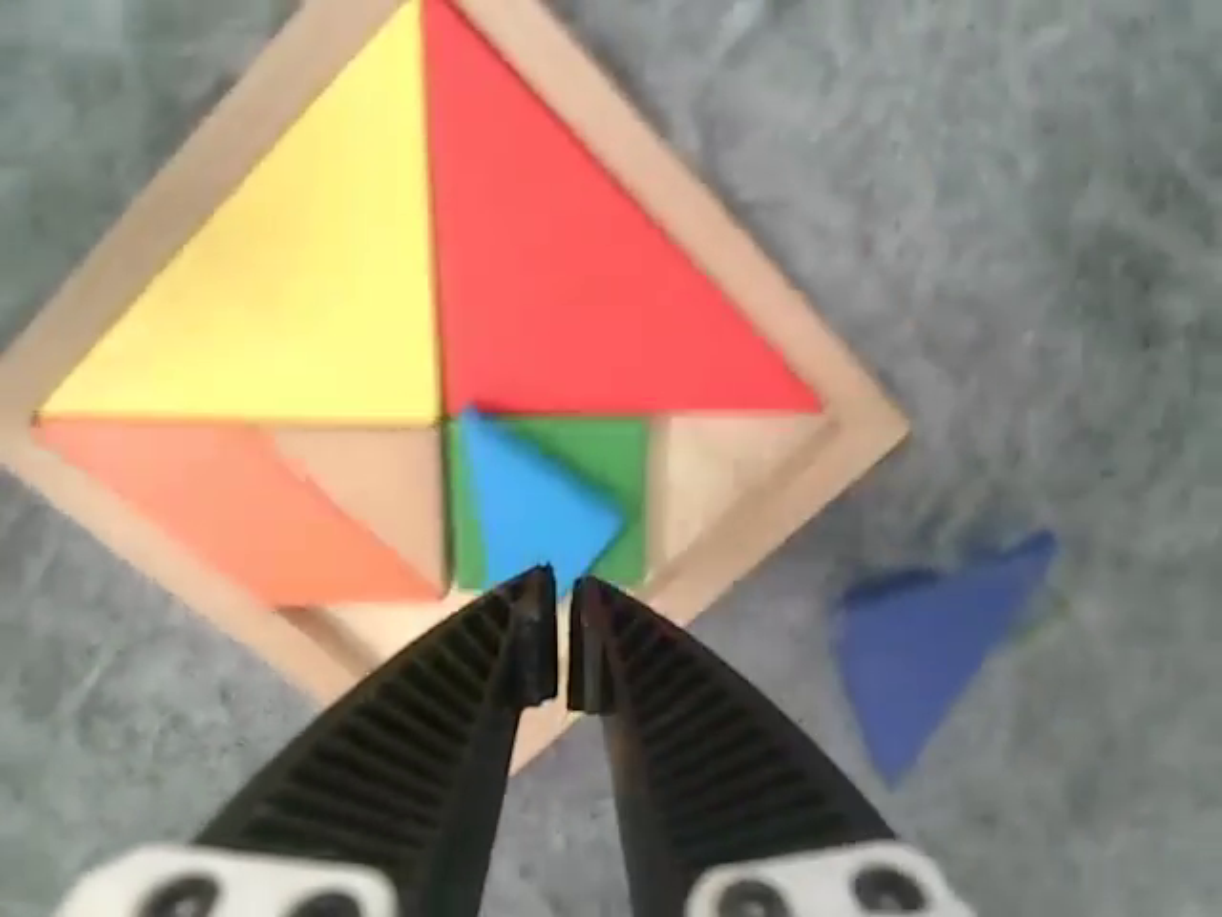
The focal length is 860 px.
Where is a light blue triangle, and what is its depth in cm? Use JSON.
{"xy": [541, 514], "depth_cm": 15.8}
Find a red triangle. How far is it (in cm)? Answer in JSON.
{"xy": [575, 310], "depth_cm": 15.0}
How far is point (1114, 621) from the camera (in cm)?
18.6
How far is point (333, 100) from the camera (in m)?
0.138
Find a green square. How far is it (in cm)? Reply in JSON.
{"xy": [604, 449], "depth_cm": 15.7}
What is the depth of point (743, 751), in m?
0.093
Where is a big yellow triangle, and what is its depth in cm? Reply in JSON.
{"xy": [291, 316], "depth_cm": 14.8}
